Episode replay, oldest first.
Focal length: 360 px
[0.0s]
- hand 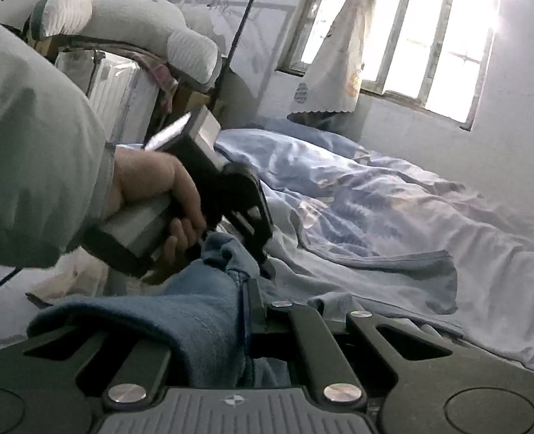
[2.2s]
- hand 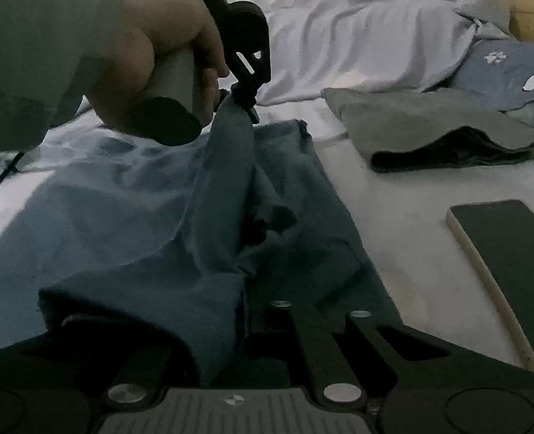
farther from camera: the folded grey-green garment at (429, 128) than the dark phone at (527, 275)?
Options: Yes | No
Yes
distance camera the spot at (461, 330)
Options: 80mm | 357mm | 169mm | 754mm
169mm
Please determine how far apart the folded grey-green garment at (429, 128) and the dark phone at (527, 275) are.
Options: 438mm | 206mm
206mm
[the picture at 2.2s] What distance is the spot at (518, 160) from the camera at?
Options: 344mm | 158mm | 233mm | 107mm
344mm
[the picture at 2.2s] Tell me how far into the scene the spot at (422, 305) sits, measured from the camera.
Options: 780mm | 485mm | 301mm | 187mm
187mm
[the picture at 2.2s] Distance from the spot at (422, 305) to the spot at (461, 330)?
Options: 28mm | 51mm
28mm
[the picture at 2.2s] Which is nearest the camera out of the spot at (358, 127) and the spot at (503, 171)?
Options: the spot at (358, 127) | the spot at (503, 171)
the spot at (503, 171)
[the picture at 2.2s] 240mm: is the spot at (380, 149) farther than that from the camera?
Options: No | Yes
Yes
